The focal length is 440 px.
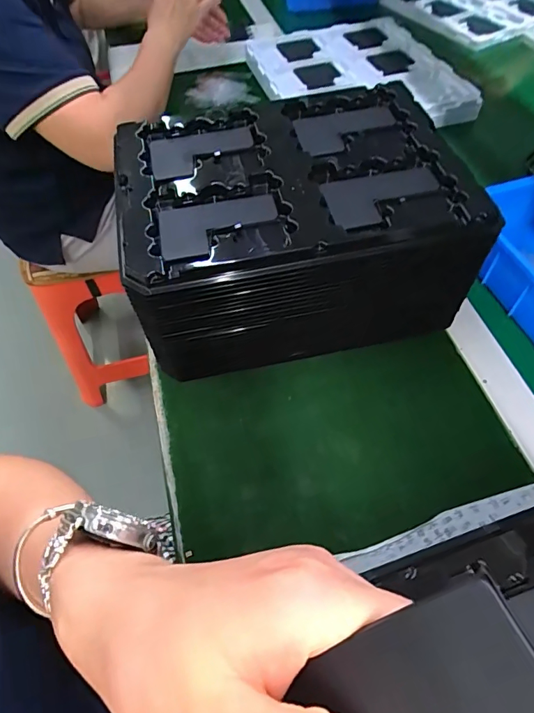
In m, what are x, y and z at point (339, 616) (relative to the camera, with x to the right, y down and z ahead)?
(0.021, 0.075, 0.128)

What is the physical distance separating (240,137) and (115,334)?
118.6 cm

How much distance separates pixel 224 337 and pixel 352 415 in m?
0.14

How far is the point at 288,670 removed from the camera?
128 millimetres

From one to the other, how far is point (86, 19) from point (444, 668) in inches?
42.31

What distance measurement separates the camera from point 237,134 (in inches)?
16.49

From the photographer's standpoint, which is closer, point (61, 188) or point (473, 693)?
point (473, 693)

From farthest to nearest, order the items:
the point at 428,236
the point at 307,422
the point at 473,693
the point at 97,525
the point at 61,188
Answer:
the point at 61,188 → the point at 307,422 → the point at 428,236 → the point at 97,525 → the point at 473,693

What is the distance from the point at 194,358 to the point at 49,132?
1.333 ft

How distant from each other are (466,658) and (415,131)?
0.41 meters

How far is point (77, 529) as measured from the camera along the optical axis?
202mm

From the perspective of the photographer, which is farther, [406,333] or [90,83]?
[90,83]

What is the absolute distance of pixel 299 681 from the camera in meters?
0.13

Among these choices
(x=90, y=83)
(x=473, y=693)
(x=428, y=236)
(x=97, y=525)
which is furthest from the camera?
(x=90, y=83)

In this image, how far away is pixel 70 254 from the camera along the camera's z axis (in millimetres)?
836

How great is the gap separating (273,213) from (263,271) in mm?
63

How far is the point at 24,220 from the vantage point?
77.1cm

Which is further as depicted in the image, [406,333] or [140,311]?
[406,333]

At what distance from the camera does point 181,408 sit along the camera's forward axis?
1.364 feet

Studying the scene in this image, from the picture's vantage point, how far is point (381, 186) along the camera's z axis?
0.37 meters

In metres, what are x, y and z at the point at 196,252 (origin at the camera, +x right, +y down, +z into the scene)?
(-0.053, -0.079, 0.333)

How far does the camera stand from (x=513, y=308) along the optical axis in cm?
44.2

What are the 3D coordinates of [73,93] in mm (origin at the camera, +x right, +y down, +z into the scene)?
(-241, -328, 551)
